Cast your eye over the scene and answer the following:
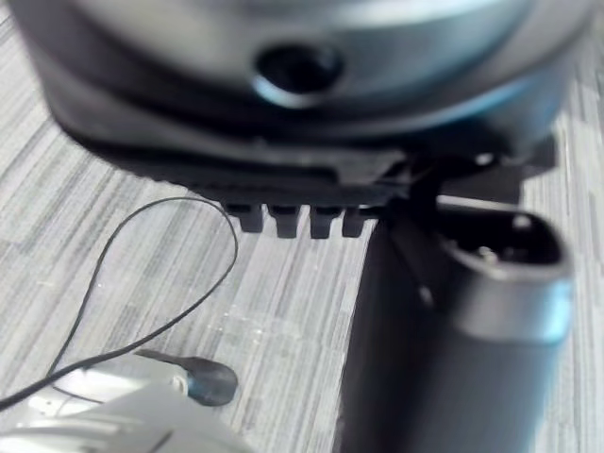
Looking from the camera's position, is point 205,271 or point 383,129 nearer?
point 383,129

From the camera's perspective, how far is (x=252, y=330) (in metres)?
0.57

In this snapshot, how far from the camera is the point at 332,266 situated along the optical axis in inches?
24.99

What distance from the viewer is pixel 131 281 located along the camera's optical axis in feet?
1.76

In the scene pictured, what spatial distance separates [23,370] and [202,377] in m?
0.30

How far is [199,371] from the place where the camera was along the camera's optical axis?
19.91 inches

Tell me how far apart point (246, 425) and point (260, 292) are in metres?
0.25

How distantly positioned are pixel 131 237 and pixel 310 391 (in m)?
0.47

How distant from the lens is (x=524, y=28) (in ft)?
0.13

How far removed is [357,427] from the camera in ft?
0.20

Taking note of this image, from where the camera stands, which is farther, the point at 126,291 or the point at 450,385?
the point at 126,291

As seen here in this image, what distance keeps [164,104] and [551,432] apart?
3.306 feet

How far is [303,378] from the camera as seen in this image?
57.3 cm

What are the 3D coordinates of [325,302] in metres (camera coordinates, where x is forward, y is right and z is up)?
(0.614, 0.025, -0.129)

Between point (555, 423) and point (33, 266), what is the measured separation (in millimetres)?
1193

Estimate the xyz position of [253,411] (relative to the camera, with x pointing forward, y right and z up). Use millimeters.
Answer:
(540, -115, -320)

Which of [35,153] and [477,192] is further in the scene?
[35,153]

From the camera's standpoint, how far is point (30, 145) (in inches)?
21.98

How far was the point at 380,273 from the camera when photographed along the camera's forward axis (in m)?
0.05

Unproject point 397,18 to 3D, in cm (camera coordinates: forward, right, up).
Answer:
(3.9, 1.2, 3.2)

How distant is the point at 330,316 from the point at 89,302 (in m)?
0.46
